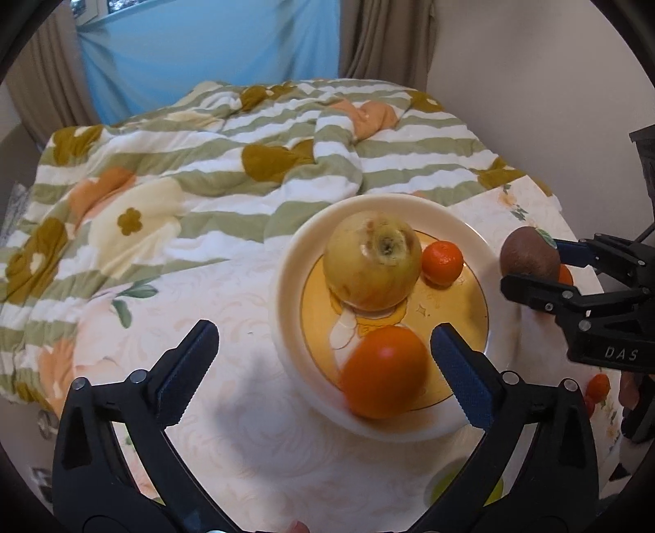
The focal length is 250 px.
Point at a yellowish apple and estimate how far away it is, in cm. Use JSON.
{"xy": [373, 260], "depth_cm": 15.1}
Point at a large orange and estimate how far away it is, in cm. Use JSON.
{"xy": [383, 371], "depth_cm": 12.1}
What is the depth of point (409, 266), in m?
0.156
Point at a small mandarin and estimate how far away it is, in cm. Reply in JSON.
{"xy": [442, 263], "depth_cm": 18.6}
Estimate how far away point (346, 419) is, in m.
0.123
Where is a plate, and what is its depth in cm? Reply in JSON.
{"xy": [287, 263], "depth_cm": 18.2}
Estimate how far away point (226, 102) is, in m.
0.741
